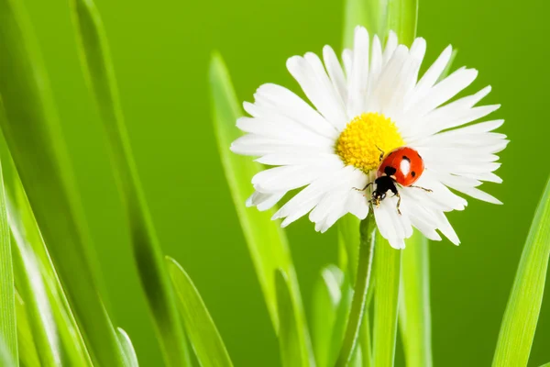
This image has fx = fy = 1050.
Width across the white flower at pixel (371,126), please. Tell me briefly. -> About 3.0cm, judging by the image.
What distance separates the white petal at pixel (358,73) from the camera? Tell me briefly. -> About 11.7cm.
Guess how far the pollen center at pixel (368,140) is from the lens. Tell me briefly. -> I'd estimate 11.6cm.
